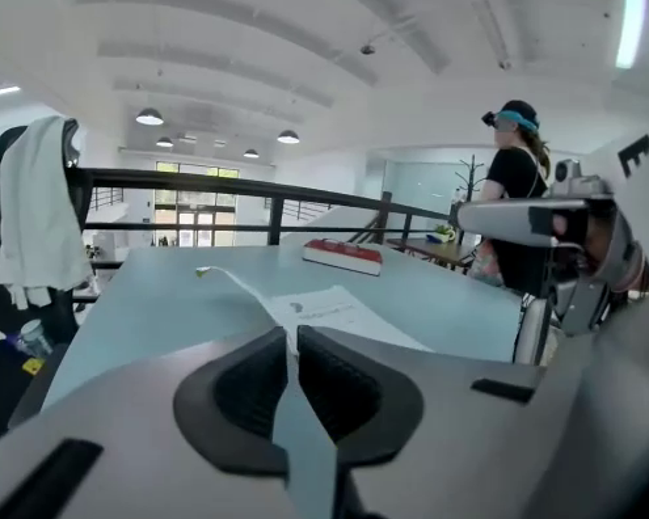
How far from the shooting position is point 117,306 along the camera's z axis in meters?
0.248

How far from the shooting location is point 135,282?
13.04 inches

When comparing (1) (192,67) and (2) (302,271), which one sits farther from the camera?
(1) (192,67)

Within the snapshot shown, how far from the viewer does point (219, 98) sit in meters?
3.620

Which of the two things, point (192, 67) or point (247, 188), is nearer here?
point (247, 188)

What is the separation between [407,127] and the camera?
11.190 feet

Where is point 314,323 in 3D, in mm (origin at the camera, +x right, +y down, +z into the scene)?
(-17, 111, 339)

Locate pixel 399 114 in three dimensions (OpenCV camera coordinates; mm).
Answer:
(1675, -2973, 3434)

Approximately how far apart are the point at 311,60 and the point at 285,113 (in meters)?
2.198

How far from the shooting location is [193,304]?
33.2cm

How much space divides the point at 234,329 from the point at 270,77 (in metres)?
5.274

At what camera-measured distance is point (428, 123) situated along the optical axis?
3.082 metres

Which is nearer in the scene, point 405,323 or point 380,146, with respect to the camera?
point 405,323

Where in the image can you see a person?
[517,186]

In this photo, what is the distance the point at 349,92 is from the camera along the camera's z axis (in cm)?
383.5

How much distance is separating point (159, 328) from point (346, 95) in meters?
5.666

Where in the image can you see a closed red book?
(344, 254)

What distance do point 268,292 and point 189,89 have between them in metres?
5.890

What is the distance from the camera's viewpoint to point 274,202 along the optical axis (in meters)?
0.956
